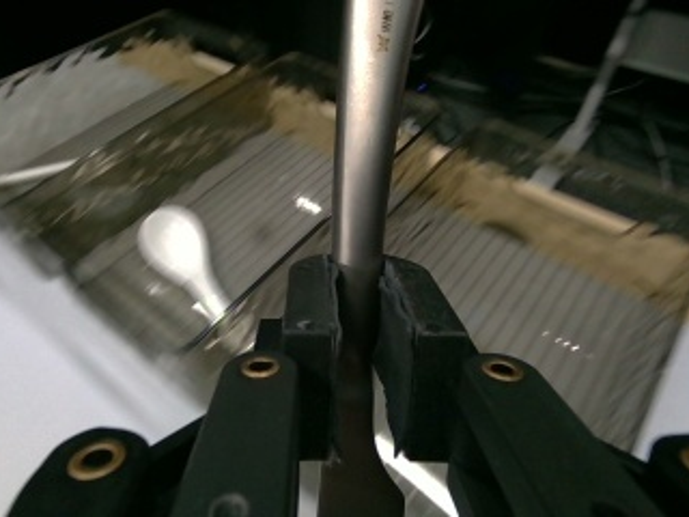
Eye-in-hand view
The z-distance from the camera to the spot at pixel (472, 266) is 35.0 cm.
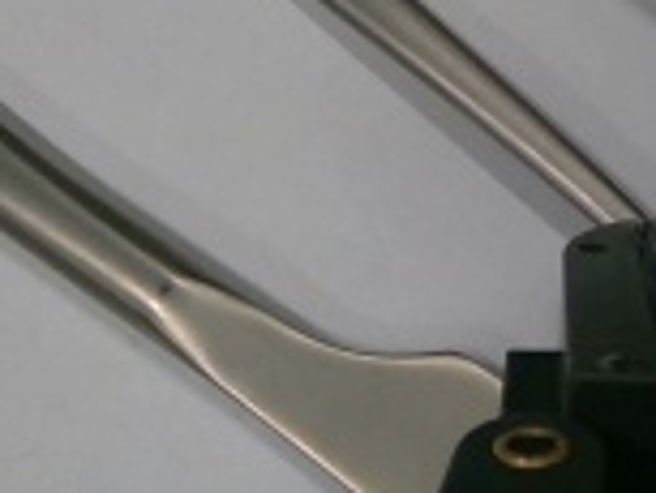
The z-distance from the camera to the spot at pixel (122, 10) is 15.4 cm.
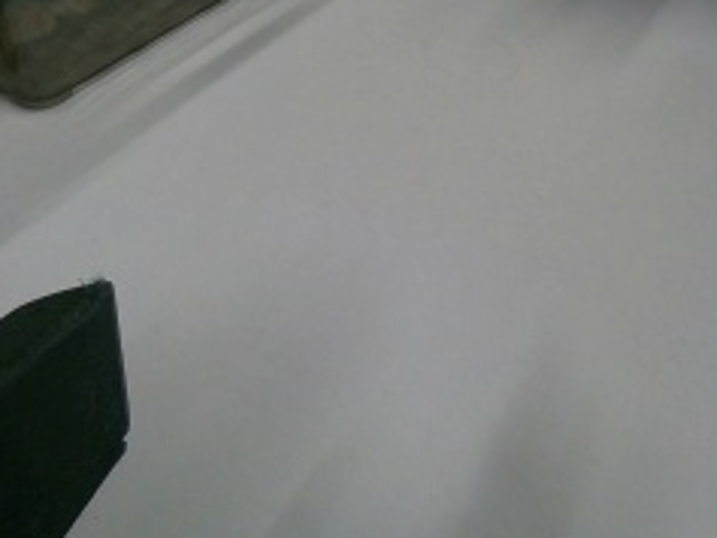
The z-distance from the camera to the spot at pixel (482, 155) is 22.5 cm.
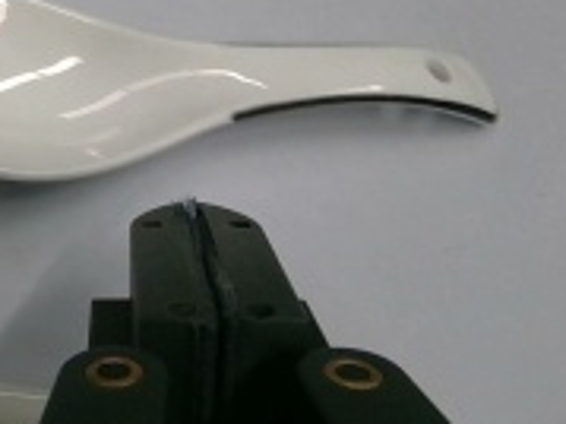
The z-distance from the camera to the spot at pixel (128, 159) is 12.6 cm.
